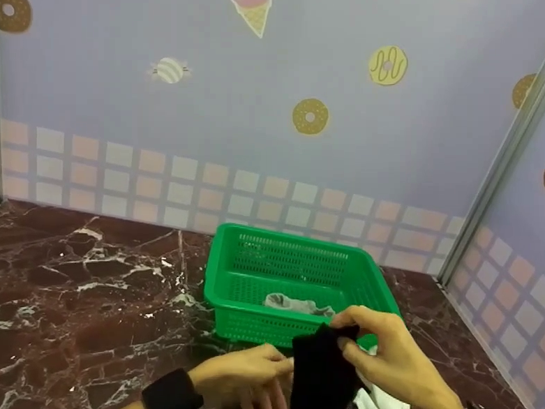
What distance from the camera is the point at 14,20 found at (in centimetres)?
75.9

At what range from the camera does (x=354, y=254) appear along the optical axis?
831 mm

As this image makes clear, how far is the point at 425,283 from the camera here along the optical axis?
3.242ft

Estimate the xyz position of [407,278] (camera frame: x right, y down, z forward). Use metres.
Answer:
(0.368, 0.200, 0.992)

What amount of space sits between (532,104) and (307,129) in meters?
0.537

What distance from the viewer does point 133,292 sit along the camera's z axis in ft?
2.298

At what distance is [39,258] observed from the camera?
2.354 feet

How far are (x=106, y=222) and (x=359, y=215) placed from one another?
25.30 inches

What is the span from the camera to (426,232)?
101.5cm

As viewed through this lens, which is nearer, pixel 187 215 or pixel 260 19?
pixel 260 19

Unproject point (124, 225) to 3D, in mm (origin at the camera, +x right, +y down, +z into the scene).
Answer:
(-358, 52, 901)

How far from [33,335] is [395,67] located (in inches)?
34.27

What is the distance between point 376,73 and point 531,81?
1.223 ft

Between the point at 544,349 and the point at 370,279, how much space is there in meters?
0.376

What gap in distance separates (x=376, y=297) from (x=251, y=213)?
0.394m

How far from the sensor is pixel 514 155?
0.893m

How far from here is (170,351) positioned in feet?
1.971

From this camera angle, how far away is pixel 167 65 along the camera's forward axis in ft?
2.660

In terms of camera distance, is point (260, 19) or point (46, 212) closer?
point (260, 19)

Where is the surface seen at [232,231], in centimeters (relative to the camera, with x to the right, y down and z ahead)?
(-8.6, 5.7, 78.6)
